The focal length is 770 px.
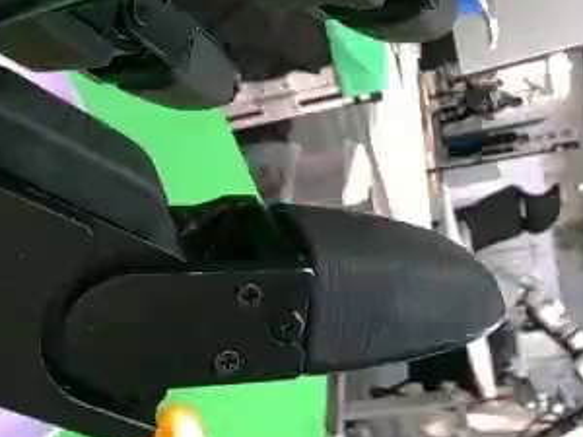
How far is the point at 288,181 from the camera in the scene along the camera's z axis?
2654 mm

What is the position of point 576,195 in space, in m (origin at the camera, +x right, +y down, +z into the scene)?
(2.083, -0.175, 5.578)

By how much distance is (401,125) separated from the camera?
1.596m

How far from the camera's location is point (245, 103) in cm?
121.2

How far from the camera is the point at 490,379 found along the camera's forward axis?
307.7cm

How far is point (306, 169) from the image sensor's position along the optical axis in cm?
268.0

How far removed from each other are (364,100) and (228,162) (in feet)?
1.799

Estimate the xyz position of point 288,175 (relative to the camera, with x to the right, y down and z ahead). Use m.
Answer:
(-0.010, -0.153, 2.666)

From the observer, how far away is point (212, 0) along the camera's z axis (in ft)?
3.587

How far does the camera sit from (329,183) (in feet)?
8.560

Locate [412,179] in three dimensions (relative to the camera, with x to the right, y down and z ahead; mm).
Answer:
(262, -86, 1654)

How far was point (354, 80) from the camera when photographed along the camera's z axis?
1.150 m

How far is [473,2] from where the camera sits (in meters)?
1.172
